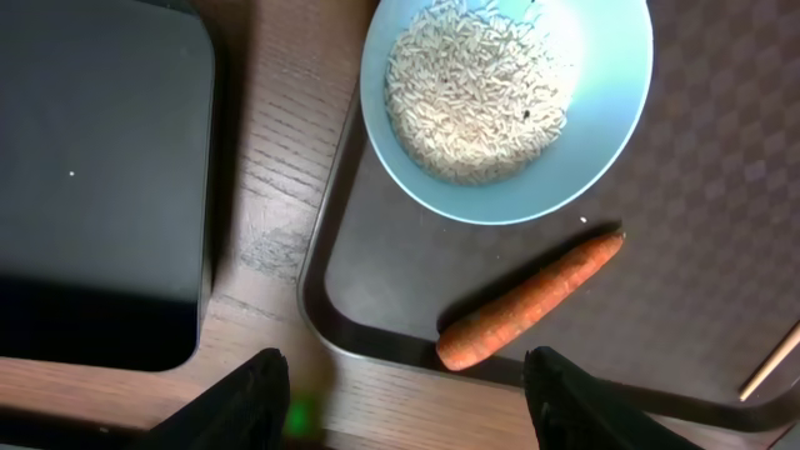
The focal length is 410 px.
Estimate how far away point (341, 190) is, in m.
0.222
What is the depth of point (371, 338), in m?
0.262
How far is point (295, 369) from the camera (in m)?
0.275
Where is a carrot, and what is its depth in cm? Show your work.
Location: (476, 336)
Endpoints: (442, 358), (621, 246)
Span in the image = √((621 − 442)² + (358 − 246)²) = 211 px
True span ≈ 12.6 cm
Distance = focal length × true span / span in the image = 410 × 12.6 / 211 = 24.5 cm
